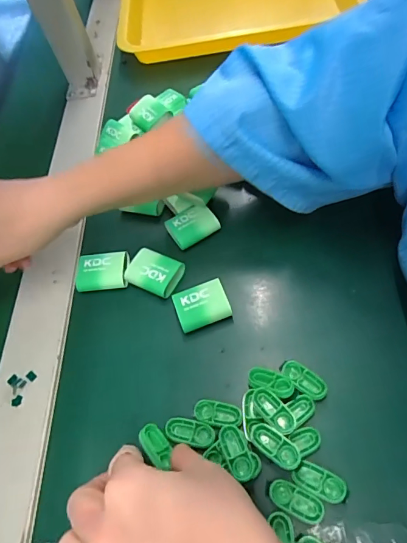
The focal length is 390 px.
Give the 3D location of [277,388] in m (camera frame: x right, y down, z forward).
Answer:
(0.053, 0.083, 0.279)

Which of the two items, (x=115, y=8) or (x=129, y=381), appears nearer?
(x=129, y=381)

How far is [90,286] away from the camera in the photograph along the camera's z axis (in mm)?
348

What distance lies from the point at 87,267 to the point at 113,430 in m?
0.14

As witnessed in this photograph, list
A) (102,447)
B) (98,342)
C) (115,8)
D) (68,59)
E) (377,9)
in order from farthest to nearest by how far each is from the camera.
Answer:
(115,8) → (68,59) → (98,342) → (102,447) → (377,9)

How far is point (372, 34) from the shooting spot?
0.22m

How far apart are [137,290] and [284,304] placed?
12.7 centimetres

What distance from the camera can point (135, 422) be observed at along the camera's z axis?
11.76 inches

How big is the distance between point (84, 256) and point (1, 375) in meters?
0.12

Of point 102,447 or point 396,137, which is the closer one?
point 396,137

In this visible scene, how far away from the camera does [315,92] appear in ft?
0.84

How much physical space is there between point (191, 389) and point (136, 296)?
3.70 inches

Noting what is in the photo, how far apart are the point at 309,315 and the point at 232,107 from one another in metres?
0.17

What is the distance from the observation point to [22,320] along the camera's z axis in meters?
0.35

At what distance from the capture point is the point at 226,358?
30.6 cm

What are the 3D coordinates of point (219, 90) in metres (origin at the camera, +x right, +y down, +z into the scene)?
(0.013, -0.141, 0.299)

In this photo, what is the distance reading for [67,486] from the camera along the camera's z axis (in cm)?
27.9

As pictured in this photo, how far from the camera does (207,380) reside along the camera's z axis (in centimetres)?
30.2

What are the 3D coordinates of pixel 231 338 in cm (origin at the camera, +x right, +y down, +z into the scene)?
(2.3, 5.3, 31.1)

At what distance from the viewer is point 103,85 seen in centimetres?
52.4

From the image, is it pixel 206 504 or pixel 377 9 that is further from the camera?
pixel 377 9

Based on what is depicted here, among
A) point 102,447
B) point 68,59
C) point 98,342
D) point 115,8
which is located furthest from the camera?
point 115,8

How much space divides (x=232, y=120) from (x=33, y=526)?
0.30m
